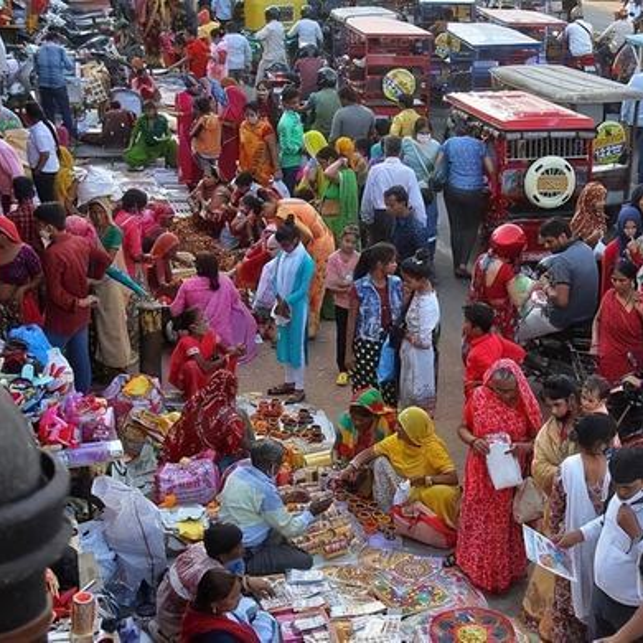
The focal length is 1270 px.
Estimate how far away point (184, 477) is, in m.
7.25
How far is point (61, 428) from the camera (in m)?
7.01
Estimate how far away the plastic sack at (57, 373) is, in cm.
764.5
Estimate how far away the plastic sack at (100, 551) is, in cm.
660.9
